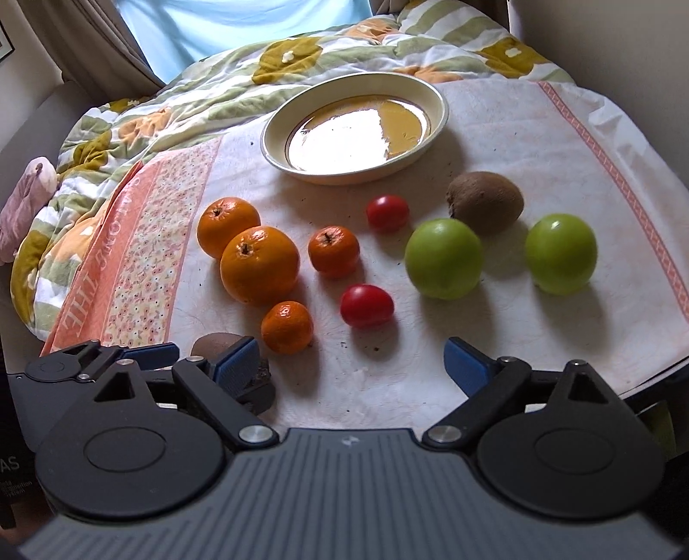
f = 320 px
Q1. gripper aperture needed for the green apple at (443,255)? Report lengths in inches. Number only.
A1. 2.0

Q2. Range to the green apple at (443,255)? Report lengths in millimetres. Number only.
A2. 186

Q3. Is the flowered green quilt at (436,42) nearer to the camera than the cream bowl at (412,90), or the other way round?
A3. cream bowl

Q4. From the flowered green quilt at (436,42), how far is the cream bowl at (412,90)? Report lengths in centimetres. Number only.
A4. 59.4

